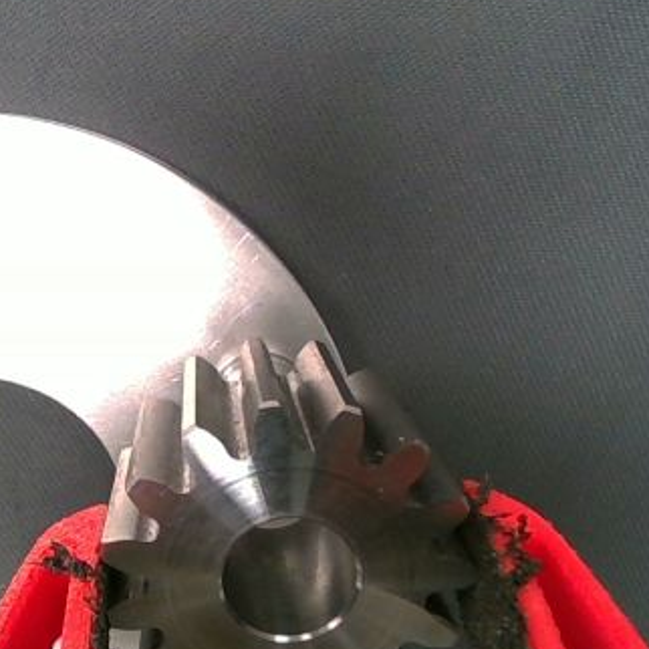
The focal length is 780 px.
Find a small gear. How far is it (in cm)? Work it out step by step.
Location: (283, 516)
Edge pixels: (106, 553), (466, 513)
Span in pixels = √((466 − 106)² + (553 − 513)²) = 362 px
True span ≈ 3.9 cm
Distance from the camera = focal length × true span ÷ span in pixels = 780 × 3.9 ÷ 362 = 8.4 cm
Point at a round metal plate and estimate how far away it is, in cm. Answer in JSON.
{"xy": [11, 248], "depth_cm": 12.3}
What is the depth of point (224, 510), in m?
0.081
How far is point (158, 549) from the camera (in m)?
0.082
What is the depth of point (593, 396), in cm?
14.4
